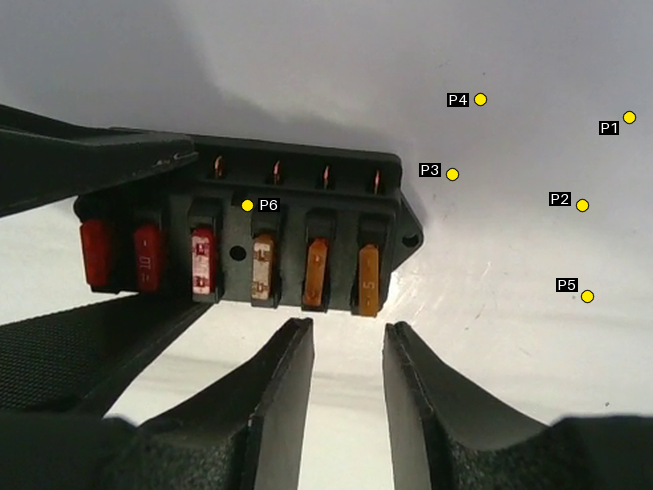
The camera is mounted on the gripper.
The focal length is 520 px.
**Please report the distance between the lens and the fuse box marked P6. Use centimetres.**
15.7 cm.

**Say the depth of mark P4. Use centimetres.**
15.3 cm.

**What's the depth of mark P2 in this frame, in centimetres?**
16.4 cm.

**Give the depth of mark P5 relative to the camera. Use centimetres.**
18.0 cm.

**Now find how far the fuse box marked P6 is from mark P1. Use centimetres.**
11.5 cm.

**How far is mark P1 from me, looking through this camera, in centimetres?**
14.9 cm.

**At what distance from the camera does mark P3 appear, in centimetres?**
16.5 cm.

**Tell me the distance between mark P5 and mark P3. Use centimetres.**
6.9 cm.

